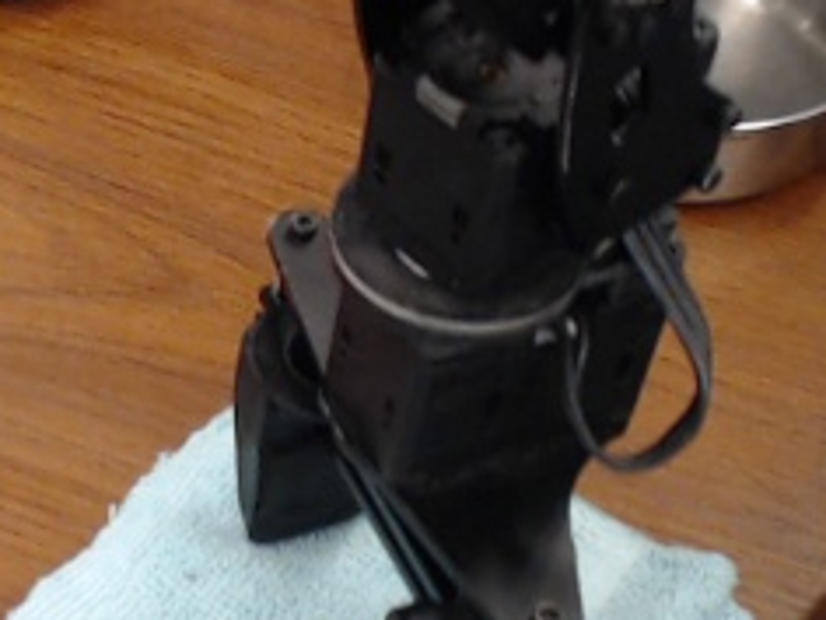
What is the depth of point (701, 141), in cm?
31.4
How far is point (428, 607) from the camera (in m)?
0.355
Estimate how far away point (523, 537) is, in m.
0.344
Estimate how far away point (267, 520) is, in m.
0.416
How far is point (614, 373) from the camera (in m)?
0.348
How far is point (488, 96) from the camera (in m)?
0.298
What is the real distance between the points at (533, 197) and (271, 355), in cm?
9.2
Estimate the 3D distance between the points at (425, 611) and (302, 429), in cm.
5.4
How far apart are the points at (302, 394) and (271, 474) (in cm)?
2.3
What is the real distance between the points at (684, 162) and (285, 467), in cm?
11.9
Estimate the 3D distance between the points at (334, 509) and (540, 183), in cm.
13.4
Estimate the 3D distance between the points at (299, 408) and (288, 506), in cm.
3.0
